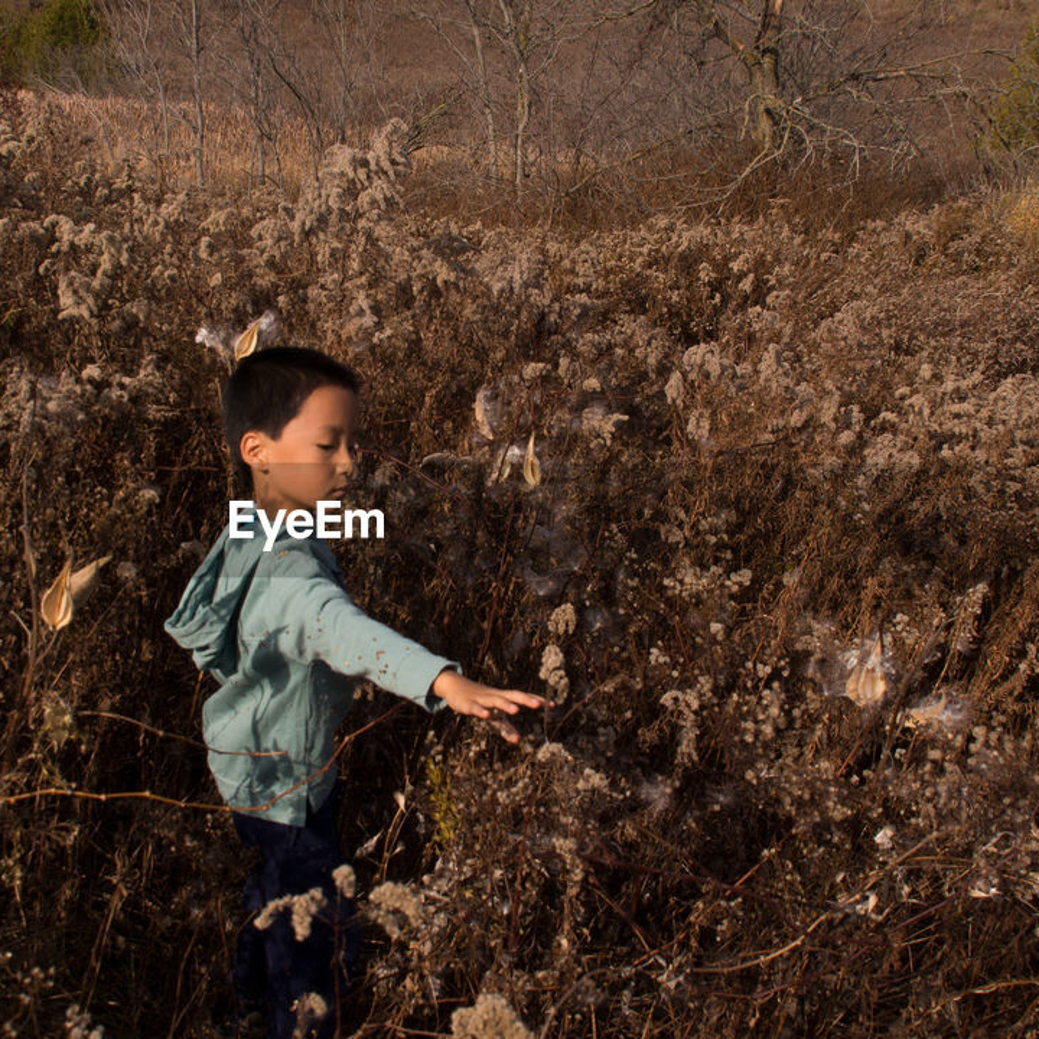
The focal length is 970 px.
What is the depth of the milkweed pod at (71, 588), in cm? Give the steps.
Endpoints: (103, 557), (54, 631)
Real span ≈ 14.6 cm
Span in pixels = √((103 - 54)² + (631 - 557)²) = 89 px
Distance from the camera = focal length × real span / span in pixels = 970 × 14.6 / 89 = 159.1 cm
